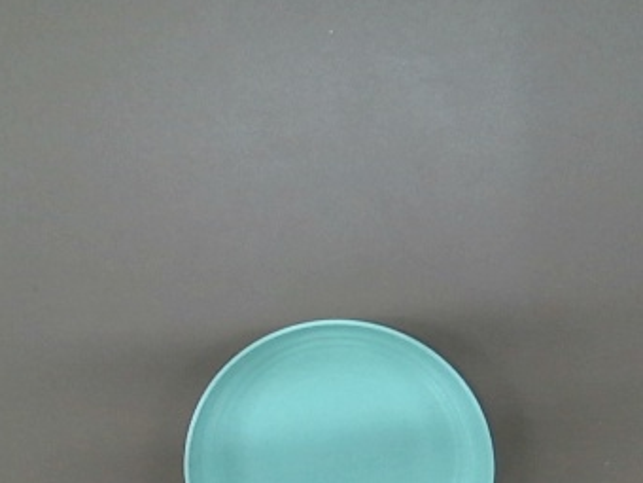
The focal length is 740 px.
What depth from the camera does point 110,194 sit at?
1.567 feet

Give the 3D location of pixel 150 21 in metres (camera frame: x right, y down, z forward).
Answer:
(-0.107, -0.135, 0.472)

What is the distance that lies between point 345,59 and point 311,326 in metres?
0.167

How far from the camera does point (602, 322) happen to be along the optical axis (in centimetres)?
47.0

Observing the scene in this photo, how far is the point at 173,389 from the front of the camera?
1.580ft

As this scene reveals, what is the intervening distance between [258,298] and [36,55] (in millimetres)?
206

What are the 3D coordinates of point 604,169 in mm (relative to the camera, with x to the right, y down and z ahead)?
(177, -44, 466)

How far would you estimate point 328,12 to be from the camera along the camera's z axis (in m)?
0.469

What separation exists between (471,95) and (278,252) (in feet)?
0.509

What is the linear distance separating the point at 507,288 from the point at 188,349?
0.212m

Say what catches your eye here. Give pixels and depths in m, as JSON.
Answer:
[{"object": "green plate", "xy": [339, 466], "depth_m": 0.474}]

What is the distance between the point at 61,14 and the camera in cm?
47.4

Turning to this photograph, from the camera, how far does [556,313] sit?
47.1 cm

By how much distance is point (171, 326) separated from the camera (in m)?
0.480

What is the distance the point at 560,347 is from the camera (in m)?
0.471
